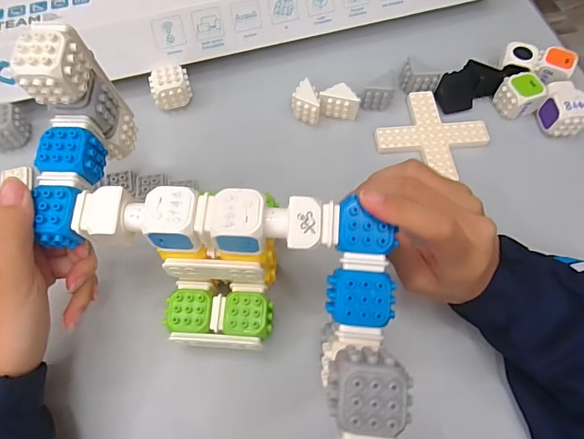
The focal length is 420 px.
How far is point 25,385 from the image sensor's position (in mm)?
248

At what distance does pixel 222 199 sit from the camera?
24.3 cm

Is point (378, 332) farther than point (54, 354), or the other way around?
point (54, 354)

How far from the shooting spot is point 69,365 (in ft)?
1.03

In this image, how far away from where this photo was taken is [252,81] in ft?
1.41

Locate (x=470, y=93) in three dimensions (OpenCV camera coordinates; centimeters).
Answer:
(17.2, -12.2, 41.6)

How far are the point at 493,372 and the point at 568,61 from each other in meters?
0.30

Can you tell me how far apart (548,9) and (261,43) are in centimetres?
140.3

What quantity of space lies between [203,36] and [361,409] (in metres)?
0.36

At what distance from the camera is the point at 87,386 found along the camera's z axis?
312 mm

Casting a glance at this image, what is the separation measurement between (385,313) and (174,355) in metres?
0.18

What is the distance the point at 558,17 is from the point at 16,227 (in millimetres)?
1617

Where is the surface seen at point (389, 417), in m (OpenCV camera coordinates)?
(0.042, 0.087, 0.190)

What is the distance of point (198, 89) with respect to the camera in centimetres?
42.3

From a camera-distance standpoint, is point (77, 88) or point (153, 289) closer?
point (77, 88)

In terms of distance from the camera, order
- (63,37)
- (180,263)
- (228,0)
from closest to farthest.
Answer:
(63,37)
(180,263)
(228,0)

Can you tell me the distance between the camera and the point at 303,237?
0.24m

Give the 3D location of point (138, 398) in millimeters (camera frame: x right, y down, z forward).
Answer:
(-115, 134, 312)

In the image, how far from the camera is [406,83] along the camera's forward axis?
423 millimetres

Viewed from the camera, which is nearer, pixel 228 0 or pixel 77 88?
pixel 77 88

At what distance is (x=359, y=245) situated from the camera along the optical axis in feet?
0.79

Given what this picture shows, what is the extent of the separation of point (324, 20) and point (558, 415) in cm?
38.4

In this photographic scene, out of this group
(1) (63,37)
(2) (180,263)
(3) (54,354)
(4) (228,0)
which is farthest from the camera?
(4) (228,0)
